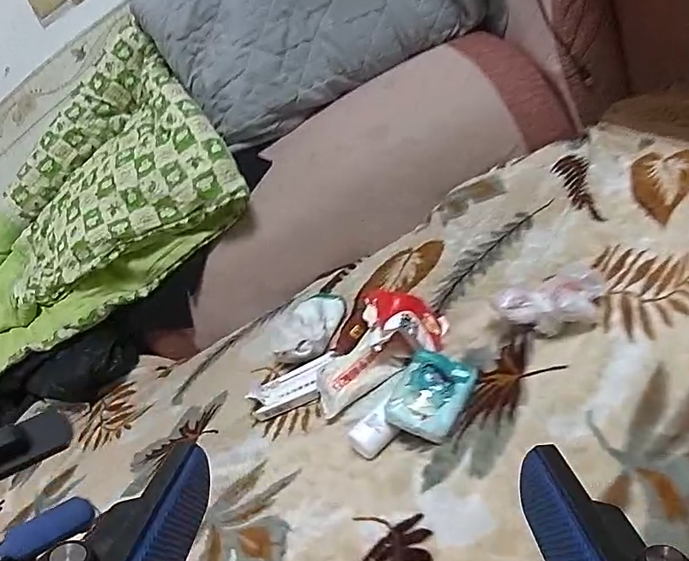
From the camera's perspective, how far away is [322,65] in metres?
0.834

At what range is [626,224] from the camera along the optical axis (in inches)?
19.41

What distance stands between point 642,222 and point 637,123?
0.921 feet

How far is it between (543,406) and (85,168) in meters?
0.833

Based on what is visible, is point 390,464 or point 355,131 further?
point 355,131

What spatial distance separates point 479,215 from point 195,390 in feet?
1.480

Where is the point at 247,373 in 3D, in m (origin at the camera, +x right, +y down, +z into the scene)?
(-0.122, 0.115, 0.648)

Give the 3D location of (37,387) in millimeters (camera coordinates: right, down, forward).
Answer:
(-510, 169, 753)

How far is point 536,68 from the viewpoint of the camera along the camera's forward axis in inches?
31.13

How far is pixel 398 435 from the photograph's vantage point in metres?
0.434

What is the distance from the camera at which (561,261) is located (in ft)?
1.568

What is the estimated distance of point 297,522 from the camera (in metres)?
0.401

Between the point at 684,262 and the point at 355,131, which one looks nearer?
the point at 684,262

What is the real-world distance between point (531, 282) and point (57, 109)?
0.970m

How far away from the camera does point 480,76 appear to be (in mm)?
785

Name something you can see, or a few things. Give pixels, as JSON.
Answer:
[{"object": "clear crinkled wrapper", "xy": [546, 301]}]

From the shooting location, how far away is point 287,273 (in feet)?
2.637

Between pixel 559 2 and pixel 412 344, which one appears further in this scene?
pixel 559 2
